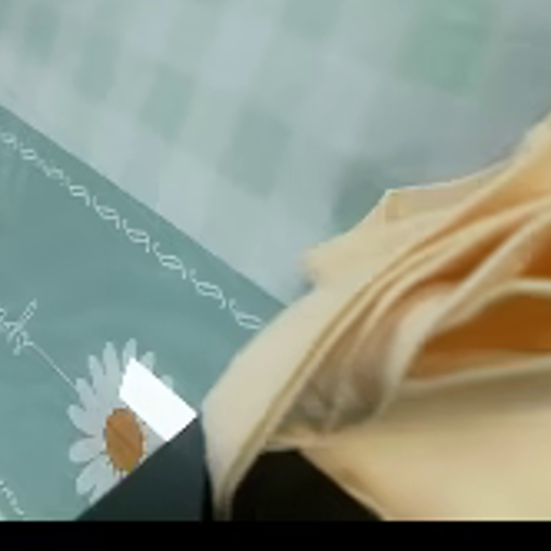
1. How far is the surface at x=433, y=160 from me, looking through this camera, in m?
0.327 m.
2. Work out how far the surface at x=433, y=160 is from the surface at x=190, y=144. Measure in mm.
156 mm.
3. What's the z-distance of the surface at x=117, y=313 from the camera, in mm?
474 mm.
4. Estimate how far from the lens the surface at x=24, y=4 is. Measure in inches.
21.7 in.
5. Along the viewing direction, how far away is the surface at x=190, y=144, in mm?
430 mm.
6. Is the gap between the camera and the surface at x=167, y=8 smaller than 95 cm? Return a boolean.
True
